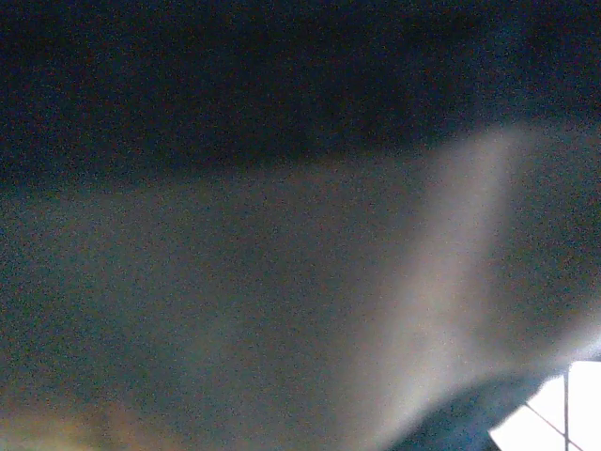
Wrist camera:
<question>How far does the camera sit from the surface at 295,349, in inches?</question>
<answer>Maybe 1.6 in.</answer>
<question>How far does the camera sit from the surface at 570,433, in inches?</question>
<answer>Maybe 10.9 in.</answer>
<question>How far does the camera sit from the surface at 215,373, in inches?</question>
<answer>Maybe 1.6 in.</answer>
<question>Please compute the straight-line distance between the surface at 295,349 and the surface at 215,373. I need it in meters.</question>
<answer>Estimated: 0.009 m.</answer>
